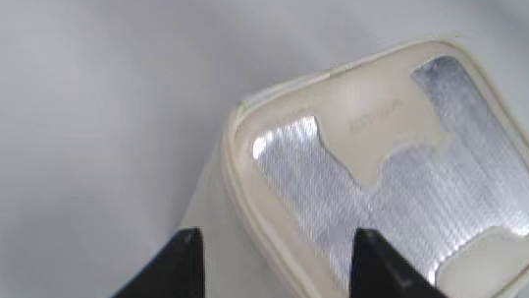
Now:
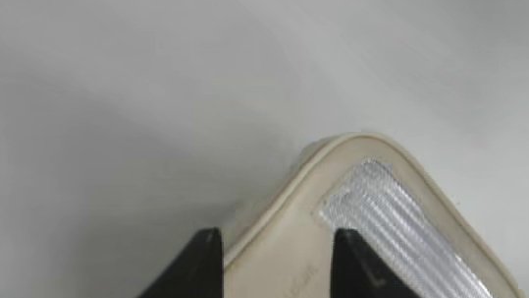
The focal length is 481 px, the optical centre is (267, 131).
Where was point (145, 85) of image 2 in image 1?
[264, 39]
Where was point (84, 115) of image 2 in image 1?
[216, 41]
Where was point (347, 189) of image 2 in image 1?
[431, 67]
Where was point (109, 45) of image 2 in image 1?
[246, 7]
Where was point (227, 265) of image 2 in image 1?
[340, 72]
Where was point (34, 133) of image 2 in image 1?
[178, 38]
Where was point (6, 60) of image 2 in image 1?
out of view
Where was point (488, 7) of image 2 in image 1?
out of view
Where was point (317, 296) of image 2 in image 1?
[397, 121]
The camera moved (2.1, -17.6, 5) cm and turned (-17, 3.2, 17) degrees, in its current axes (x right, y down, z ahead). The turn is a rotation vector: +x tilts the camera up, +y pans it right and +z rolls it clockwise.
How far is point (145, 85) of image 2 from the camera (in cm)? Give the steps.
Same point in image 1: (264, 39)
Lens distortion: small
Corrected for the turn = (264, 39) rotated by (17, -3.2, -17) degrees = (183, -111)
Parallax in y = -111 - 85 = -196 px
Pixels from centre = -111 - 131 = -242 px
Depth = (focal length × move down - pixels from centre × move ahead) / parallax = (481 × (-17.6) - (-242) × 5) / (-196) = (-8465.6 - (-1210)) / (-196) = -7255.6 / (-196) = 37.0 cm
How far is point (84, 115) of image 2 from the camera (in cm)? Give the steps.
Same point in image 1: (216, 41)
Lens distortion: small
Corrected for the turn = (216, 41) rotated by (17, -3.2, -17) degrees = (133, -93)
Parallax in y = -93 - 115 = -208 px
Pixels from centre = -93 - 131 = -224 px
Depth = (focal length × move down - pixels from centre × move ahead) / parallax = (481 × (-17.6) - (-224) × 5) / (-208) = (-8465.6 - (-1120)) / (-208) = -7345.6 / (-208) = 35.3 cm
